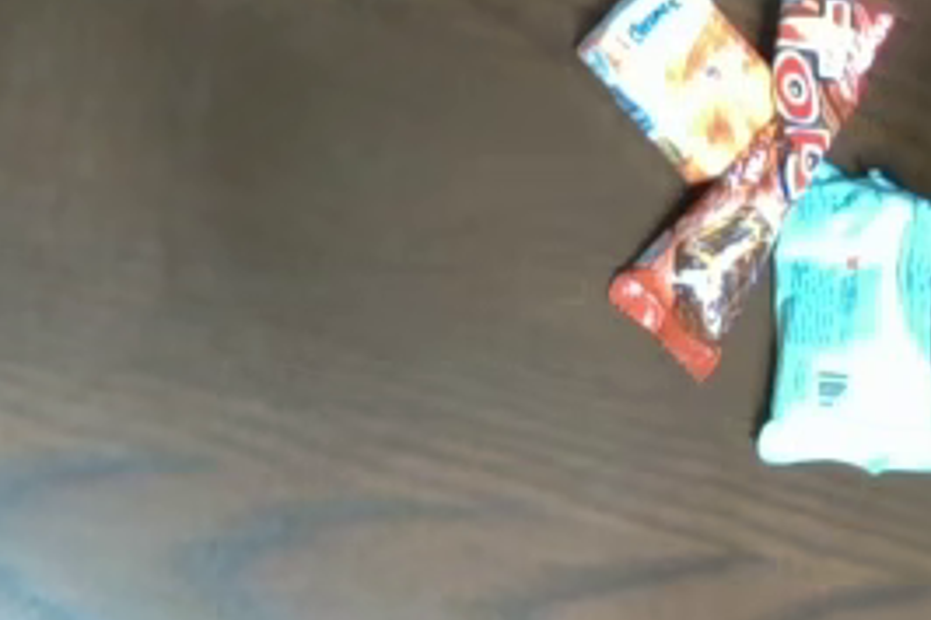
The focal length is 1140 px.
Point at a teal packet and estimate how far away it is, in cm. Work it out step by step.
Location: (866, 411)
Edges: (868, 471), (889, 184)
Span in the image = sqrt((889 - 868)^2 + (471 - 184)^2) = 288 px
Actual span ≈ 11.8 cm
Depth = focal length * actual span / span in the image = 1140 * 11.8 / 288 = 46.7 cm
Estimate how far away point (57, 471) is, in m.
0.391
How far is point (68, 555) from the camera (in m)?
0.387
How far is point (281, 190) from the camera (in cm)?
42.8
